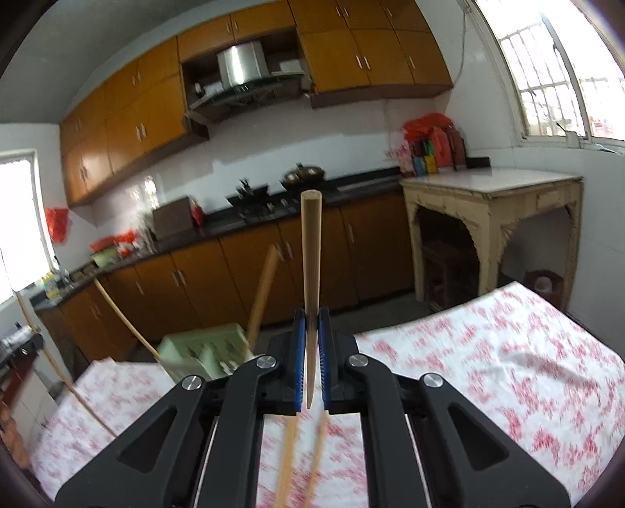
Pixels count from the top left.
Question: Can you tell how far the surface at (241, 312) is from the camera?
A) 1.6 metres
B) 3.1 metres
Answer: A

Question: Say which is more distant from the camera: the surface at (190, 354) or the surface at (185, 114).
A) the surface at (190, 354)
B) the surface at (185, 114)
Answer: B

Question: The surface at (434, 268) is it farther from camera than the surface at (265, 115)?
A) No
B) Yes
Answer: A

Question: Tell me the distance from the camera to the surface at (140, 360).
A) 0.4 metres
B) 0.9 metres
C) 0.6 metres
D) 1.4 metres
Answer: D

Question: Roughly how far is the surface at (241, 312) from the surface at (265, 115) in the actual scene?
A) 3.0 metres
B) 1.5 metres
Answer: B

